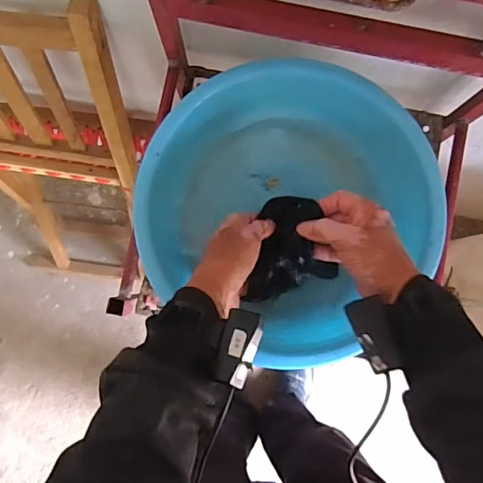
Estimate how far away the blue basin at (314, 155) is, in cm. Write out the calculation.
Opposite edges: (133, 213), (445, 213)
Actual size ≈ 39.7 cm
Size in pixels = 445 - 133 = 312 px
Focal length ≈ 470 px
Distance = focal length * actual size / size in pixels = 470 * 39.7 / 312 = 59.8 cm
